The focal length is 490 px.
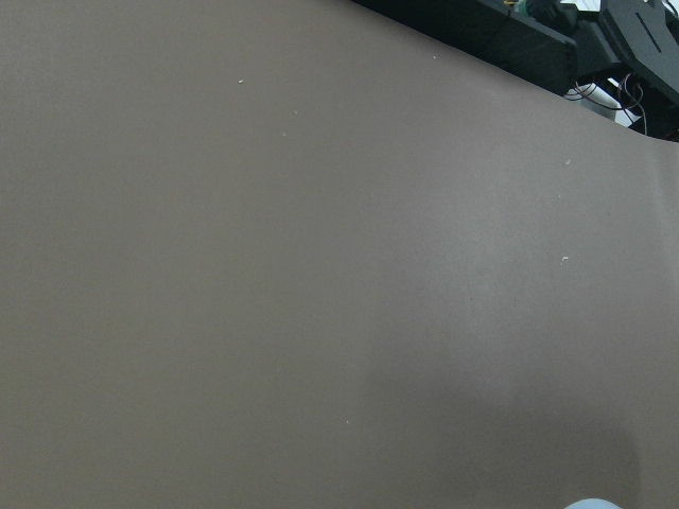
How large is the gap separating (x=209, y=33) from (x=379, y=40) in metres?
0.150

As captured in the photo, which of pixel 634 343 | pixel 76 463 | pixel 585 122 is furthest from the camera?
pixel 585 122

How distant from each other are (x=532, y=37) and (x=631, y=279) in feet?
0.788

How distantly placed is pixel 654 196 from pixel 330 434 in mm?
409

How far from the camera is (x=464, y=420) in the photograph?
0.347 meters

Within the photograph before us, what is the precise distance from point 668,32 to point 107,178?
0.613 m

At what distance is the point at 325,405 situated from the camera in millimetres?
318

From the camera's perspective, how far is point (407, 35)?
455mm

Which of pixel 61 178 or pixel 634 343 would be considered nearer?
pixel 61 178

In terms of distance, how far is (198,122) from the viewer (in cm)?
35.3

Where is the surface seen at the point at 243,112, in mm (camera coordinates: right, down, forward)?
(-72, -108, 368)

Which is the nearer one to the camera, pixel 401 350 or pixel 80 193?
pixel 80 193

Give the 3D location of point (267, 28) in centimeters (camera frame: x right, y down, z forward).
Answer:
(-5.9, -18.7, 40.3)

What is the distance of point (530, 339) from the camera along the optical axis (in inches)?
15.32

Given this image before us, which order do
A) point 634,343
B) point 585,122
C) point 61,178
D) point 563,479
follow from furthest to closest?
1. point 585,122
2. point 634,343
3. point 563,479
4. point 61,178

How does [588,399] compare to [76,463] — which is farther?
[588,399]

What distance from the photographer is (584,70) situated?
51.5cm

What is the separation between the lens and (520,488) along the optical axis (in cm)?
34.5

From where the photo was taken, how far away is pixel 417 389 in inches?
13.50

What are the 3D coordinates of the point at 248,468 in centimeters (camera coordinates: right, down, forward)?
(-5.4, 12.4, 29.0)

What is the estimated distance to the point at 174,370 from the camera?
294mm

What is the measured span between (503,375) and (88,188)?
12.47 inches

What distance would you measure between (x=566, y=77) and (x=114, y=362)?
475 millimetres
